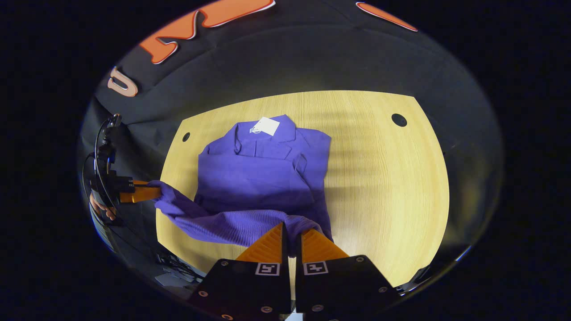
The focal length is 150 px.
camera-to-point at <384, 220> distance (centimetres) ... 25
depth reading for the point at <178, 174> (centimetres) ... 48
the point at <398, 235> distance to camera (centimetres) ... 22
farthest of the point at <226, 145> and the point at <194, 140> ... point at <194, 140>
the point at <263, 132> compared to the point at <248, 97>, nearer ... point at <263, 132>
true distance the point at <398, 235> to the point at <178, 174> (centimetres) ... 77
